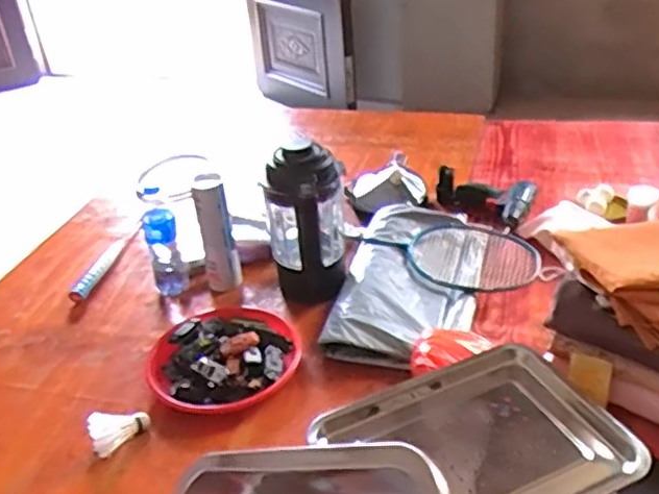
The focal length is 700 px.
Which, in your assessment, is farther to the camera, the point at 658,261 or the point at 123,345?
the point at 123,345

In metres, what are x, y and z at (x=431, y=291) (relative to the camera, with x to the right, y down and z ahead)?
(0.185, 0.081, 1.277)

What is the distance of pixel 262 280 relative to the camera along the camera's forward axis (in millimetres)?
1381

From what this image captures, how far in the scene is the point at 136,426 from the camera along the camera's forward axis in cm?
106.2

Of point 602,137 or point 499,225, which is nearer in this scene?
point 499,225

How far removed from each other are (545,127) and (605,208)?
48.7cm

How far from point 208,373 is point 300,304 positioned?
26.9 centimetres

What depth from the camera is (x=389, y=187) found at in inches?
63.12

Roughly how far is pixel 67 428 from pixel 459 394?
1.977 ft

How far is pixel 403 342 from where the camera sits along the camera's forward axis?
1134mm

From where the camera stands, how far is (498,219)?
145.2cm

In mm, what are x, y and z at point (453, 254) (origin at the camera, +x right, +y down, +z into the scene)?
(239, 15, 1358)

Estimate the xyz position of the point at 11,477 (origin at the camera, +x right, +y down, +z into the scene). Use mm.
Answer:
(-461, 335, 1003)

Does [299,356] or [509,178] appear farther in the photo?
[509,178]

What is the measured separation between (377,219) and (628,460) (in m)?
0.77

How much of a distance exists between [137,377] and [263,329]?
22.7 cm

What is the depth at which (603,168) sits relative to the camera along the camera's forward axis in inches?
65.24

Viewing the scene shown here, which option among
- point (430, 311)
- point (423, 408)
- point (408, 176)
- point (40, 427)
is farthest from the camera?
point (408, 176)

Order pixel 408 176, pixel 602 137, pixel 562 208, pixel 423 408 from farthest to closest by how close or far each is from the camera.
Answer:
pixel 602 137 > pixel 408 176 > pixel 562 208 > pixel 423 408

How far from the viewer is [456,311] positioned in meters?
1.23

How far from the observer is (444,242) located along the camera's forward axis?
138.2cm

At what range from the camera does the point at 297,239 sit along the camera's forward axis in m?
1.27

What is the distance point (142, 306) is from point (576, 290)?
2.601ft
